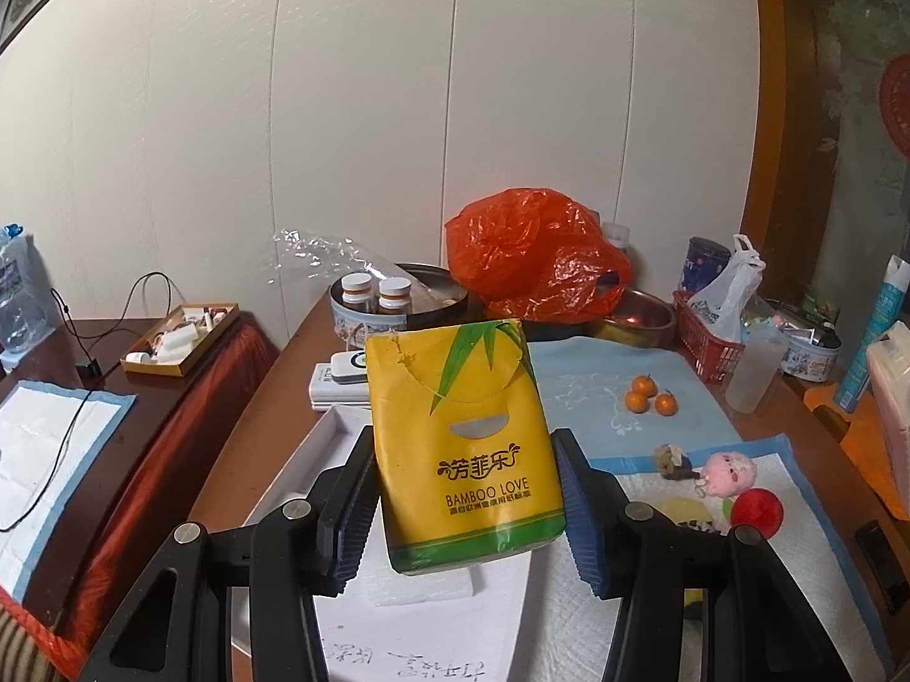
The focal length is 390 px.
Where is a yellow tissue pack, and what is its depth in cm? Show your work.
Position in the image: (465, 438)
Opposite edges: (376, 457), (547, 433)
Apparent size = √((547 − 376)² + (457 − 433)²) = 173 px
Actual size ≈ 4.8 cm
Distance from the camera = focal length × actual size / apparent size = 390 × 4.8 / 173 = 10.8 cm
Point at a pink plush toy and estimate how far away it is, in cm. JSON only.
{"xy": [729, 471], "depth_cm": 37.2}
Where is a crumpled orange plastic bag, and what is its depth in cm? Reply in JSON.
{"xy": [532, 262], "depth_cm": 61.8}
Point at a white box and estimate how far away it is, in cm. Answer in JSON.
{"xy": [421, 645], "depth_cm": 24.5}
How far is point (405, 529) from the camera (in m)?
0.089
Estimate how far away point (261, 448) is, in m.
0.420
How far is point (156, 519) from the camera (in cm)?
41.5
